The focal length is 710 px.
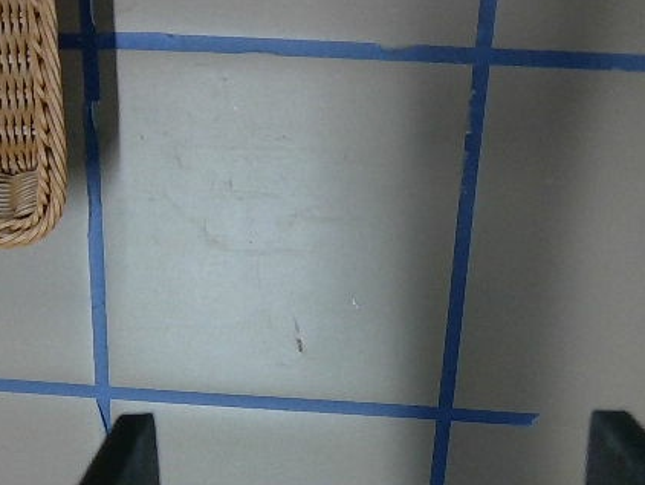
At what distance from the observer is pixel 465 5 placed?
1.398 ft

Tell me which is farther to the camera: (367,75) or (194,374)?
(194,374)

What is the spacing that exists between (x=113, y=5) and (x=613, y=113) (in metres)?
0.311

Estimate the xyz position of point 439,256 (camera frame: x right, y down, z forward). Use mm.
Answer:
(75, 9, 457)

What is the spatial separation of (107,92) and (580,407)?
1.212 feet

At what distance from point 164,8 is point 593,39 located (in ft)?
0.848

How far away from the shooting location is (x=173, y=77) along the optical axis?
441 millimetres

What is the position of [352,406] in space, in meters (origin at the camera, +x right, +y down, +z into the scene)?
(0.020, 0.112, 0.481)

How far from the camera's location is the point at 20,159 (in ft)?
1.449

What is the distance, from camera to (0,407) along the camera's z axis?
0.491 metres

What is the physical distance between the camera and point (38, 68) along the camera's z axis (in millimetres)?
378

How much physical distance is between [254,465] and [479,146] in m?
0.266

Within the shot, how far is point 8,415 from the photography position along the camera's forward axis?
49.2 cm

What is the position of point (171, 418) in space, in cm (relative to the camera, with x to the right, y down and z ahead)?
(-10.5, 12.2, 48.9)

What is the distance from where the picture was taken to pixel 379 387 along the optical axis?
0.478 meters

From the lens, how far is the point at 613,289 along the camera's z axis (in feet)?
1.497

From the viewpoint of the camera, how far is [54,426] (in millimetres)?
493

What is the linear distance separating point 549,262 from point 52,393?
34.8 centimetres

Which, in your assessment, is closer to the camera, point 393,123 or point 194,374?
point 393,123

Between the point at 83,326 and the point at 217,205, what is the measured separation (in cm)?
12.6

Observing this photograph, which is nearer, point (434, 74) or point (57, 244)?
point (434, 74)
